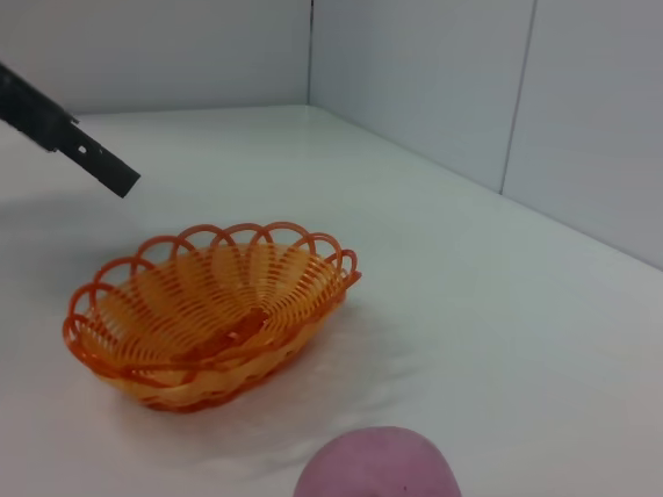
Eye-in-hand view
[INFO] camera-nearest of the basket near 208,310 and point 444,470: point 444,470
[INFO] shallower of point 504,382 and point 188,396: point 188,396
[INFO] lens-to-point 350,194 distance: 65.1cm
[INFO] larger camera distance point 439,4 or point 439,436: point 439,4
[INFO] point 1,38 distance from viewpoint: 78.9cm
[INFO] d(point 504,382, the basket near 208,310): 17.4cm
